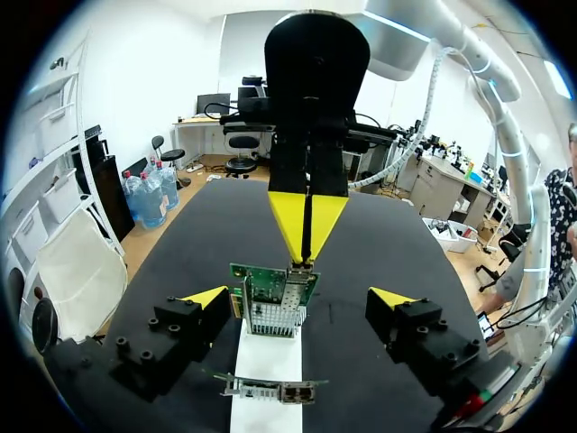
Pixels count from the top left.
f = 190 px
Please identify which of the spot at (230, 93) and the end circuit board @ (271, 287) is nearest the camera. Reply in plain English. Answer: The end circuit board @ (271, 287) is closest.
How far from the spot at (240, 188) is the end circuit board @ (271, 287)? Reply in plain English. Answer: About 0.44 m, straight-line.
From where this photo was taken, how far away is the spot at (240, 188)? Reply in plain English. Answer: About 0.52 m.
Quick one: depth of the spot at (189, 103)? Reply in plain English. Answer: I'd say 2.17 m.
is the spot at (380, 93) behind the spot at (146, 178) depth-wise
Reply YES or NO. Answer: YES
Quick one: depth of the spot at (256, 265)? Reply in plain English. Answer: 0.32 m, roughly.
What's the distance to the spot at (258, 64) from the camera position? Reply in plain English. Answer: About 2.09 m.
